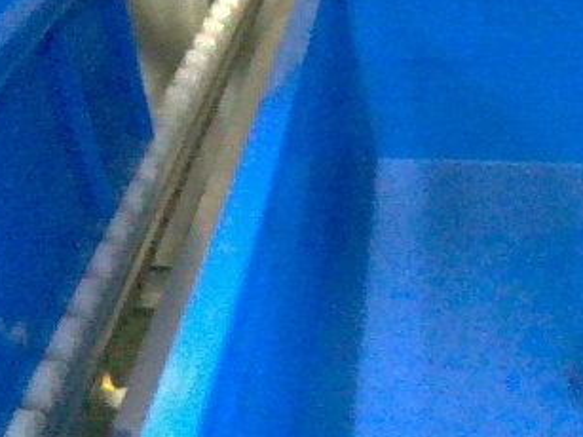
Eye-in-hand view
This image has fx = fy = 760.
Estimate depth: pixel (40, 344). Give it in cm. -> Around 46.0 cm
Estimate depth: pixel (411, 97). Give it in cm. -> Around 56.8 cm
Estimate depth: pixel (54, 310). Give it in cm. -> Around 48.0 cm
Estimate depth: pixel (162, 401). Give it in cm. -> Around 19.6 cm
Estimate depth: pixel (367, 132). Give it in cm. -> Around 58.1 cm
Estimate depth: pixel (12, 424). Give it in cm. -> Around 42.1 cm
